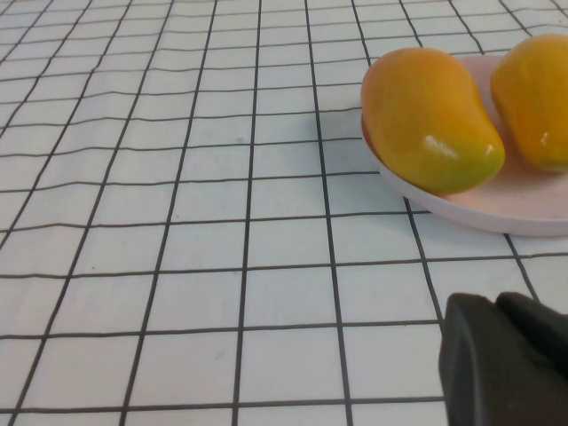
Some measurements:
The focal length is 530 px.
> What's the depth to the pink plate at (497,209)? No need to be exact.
31 centimetres
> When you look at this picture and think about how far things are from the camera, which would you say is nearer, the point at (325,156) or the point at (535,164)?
The point at (535,164)
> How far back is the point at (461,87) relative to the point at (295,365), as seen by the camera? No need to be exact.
6 centimetres
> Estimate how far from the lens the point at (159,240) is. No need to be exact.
32 centimetres
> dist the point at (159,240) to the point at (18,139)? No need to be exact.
18 centimetres
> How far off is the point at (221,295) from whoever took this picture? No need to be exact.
29 centimetres
